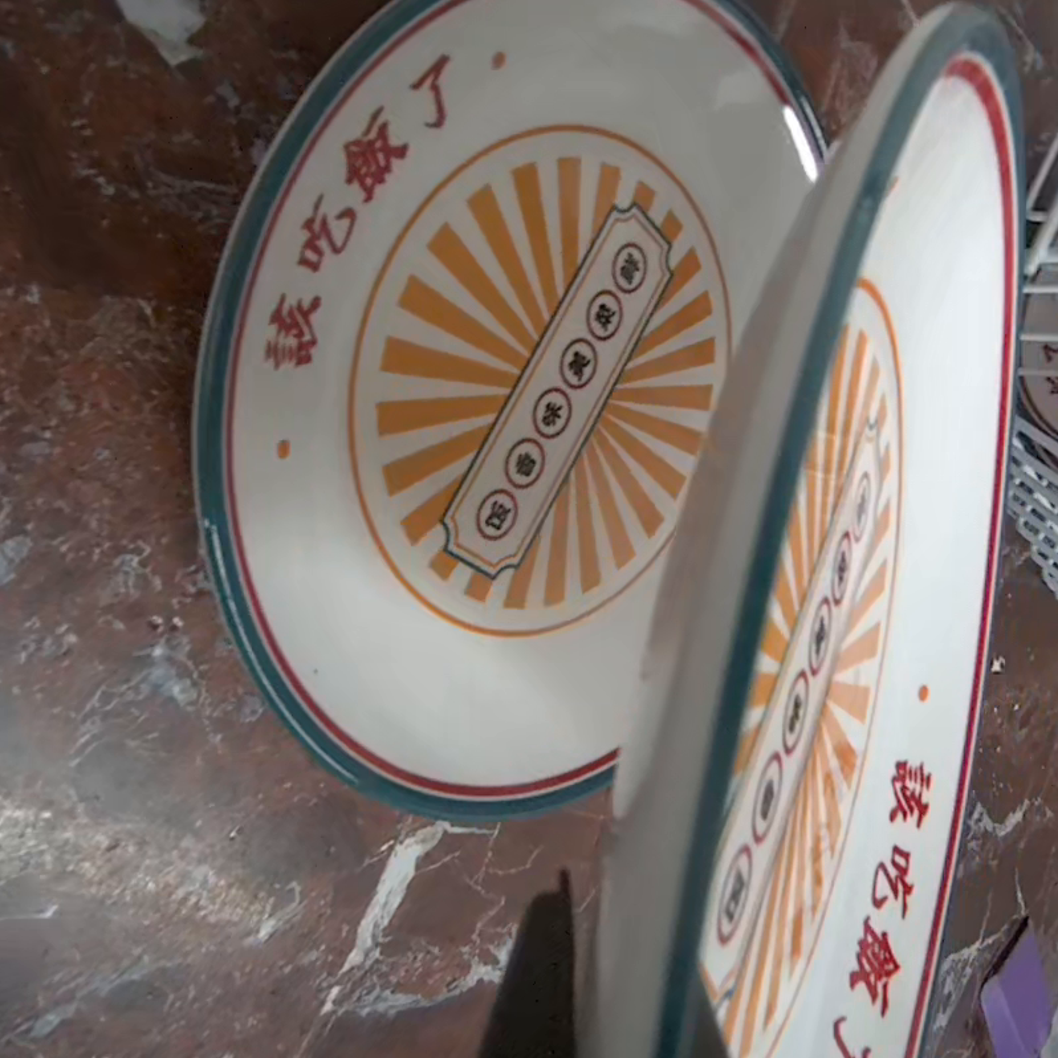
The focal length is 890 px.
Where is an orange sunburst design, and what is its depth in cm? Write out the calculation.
Pixel: (520, 515)
Edge pixels: (455, 623), (610, 133)
Span in pixels = √((610 − 455)² + (623 − 133)²) = 514 px
Real span ≈ 12.1 cm
Distance = focal length × real span / span in pixels = 890 × 12.1 / 514 = 21.0 cm
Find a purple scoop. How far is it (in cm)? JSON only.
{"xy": [1014, 989], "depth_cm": 59.4}
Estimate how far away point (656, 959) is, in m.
0.064
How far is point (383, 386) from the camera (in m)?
0.196
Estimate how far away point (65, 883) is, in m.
0.181
